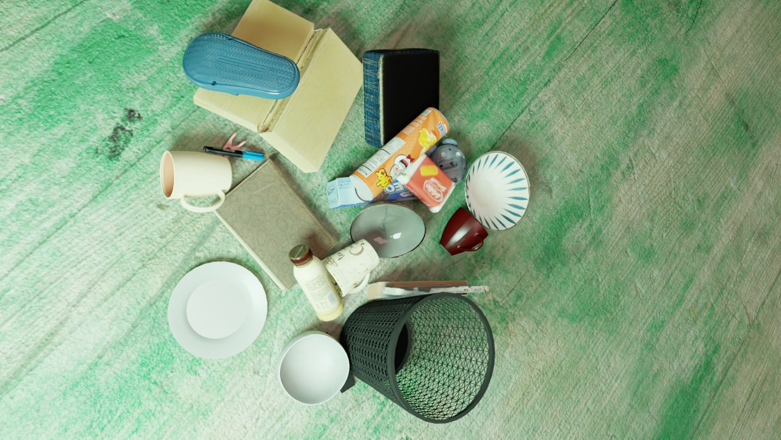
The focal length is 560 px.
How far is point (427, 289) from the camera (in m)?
1.113
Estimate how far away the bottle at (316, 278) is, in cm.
104.5
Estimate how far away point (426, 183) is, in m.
1.119
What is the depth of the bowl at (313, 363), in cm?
105.9
